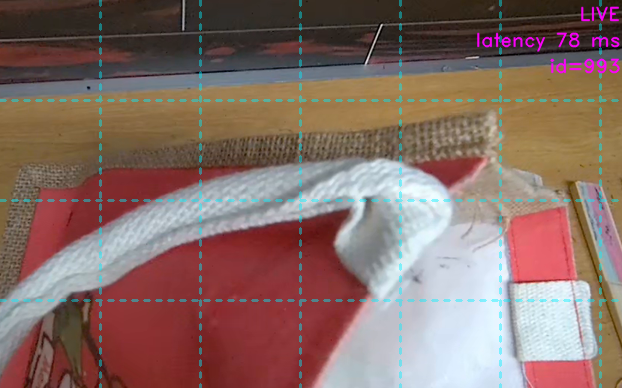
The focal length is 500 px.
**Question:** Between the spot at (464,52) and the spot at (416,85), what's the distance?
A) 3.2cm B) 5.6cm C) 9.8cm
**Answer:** C

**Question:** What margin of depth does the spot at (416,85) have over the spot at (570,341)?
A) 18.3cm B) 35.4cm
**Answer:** B

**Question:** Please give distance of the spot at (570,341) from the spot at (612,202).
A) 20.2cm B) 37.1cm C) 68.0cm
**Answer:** B

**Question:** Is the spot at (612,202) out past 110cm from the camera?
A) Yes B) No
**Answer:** B

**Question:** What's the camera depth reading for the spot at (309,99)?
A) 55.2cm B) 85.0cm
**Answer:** A

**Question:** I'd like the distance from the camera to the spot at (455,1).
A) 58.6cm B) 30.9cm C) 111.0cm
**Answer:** A

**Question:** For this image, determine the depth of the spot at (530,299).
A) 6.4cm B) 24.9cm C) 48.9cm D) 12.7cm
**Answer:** B

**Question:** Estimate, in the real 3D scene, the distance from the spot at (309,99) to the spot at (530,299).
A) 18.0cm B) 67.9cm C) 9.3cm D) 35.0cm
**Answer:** D

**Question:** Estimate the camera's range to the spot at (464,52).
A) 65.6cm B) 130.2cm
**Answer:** A

